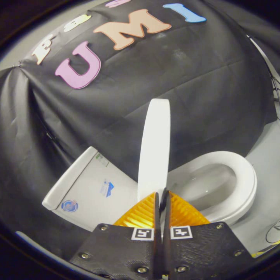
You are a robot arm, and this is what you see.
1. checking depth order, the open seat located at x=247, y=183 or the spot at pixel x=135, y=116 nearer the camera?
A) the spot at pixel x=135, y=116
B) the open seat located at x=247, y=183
B
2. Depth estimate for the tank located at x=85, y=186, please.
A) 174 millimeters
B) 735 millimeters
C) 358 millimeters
C
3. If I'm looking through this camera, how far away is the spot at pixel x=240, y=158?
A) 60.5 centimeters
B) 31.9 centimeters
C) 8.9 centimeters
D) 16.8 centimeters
B
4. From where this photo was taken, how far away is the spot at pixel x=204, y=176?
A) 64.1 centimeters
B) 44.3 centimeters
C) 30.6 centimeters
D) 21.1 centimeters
B
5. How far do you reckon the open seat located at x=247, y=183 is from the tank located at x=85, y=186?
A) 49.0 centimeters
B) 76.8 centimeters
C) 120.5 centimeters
A
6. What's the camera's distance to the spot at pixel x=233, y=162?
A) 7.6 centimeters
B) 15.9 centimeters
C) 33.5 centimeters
C
